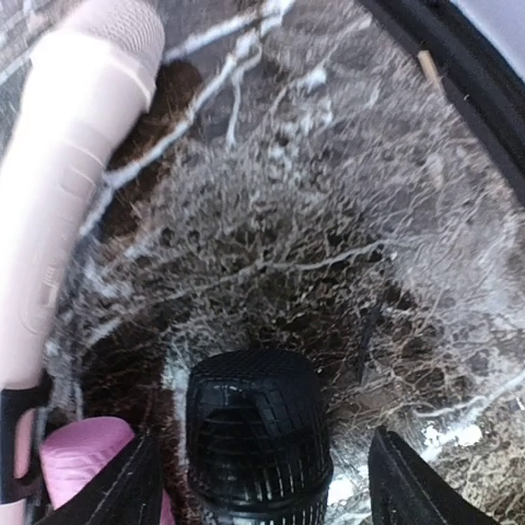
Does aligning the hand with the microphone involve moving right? nope
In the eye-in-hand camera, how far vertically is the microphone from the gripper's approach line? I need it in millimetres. up: 96 millimeters
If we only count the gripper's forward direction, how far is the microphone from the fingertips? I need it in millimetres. about 53 millimeters
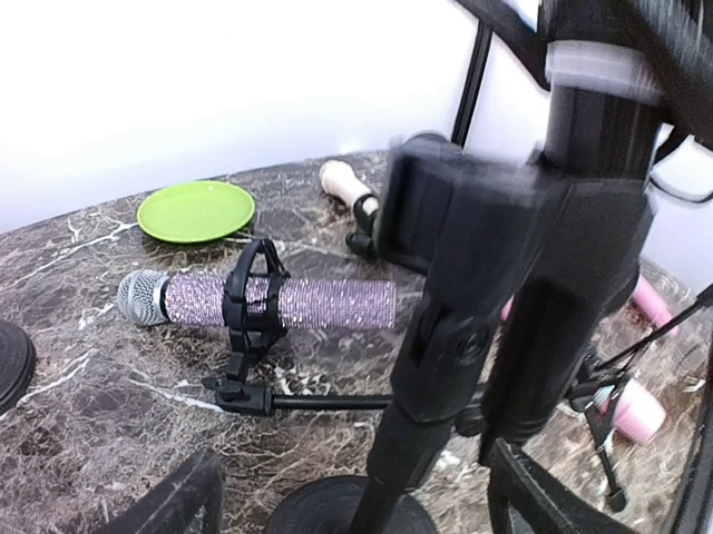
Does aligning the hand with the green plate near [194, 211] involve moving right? nope
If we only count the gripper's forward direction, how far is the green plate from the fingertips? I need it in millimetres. about 383 millimeters
